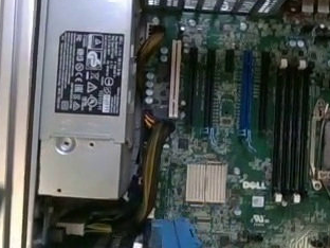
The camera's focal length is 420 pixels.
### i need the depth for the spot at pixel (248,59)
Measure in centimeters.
~47.8 cm.

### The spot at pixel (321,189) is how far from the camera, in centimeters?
~47.6 cm.

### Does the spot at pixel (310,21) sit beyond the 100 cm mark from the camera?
No.

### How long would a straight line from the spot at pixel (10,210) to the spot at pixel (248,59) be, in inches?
~12.9 in.

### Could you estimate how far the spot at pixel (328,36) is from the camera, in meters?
~0.484 m.

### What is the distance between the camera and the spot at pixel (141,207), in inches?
~15.6 in.

